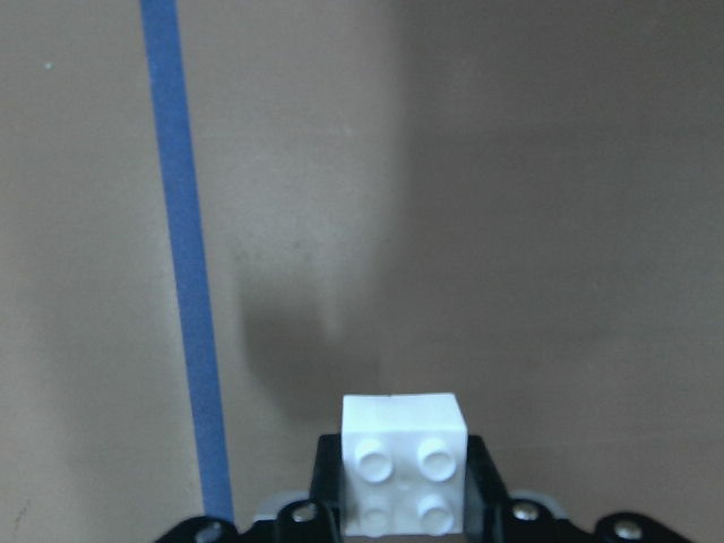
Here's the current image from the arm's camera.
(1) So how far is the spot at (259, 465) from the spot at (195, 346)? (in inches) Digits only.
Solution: 1.9
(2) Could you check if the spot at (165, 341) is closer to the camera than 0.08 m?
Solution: No.
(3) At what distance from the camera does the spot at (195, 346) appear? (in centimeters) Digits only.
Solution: 17.1
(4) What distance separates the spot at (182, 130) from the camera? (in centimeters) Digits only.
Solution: 15.6
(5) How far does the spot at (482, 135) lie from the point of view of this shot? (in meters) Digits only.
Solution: 0.155
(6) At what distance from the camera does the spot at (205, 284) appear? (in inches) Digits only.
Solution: 6.5
